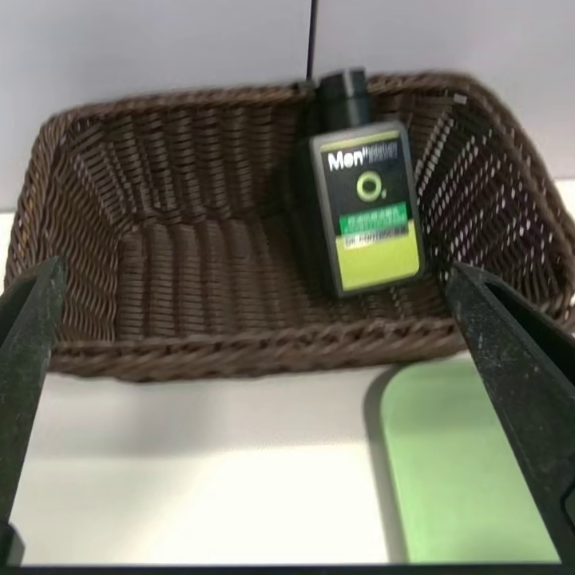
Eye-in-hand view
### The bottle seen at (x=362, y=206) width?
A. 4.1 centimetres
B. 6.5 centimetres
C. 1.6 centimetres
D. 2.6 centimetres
B. 6.5 centimetres

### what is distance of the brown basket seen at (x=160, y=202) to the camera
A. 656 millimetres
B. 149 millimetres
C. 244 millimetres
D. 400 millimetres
D. 400 millimetres

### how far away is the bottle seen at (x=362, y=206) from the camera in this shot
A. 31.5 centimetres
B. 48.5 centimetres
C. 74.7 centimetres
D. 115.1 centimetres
A. 31.5 centimetres

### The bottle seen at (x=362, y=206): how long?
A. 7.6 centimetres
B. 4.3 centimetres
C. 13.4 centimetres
C. 13.4 centimetres

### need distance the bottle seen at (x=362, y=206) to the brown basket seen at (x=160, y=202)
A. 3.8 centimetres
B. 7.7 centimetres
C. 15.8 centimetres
C. 15.8 centimetres

